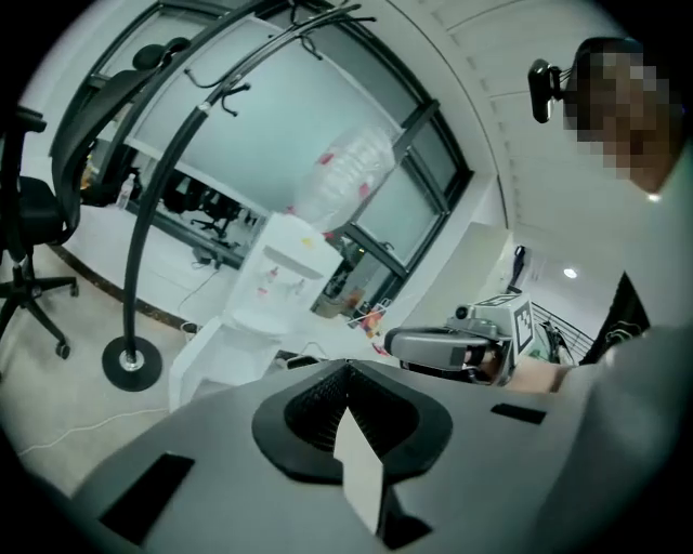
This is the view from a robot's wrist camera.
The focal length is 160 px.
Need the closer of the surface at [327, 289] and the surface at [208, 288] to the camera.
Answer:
surface at [208, 288]
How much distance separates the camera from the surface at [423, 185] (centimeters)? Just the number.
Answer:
136.2
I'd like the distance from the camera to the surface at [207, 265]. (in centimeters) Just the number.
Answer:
77.3
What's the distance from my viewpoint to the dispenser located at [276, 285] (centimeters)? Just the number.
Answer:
59.5
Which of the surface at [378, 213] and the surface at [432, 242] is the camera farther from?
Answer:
surface at [432, 242]
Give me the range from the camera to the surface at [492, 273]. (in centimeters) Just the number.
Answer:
104.5
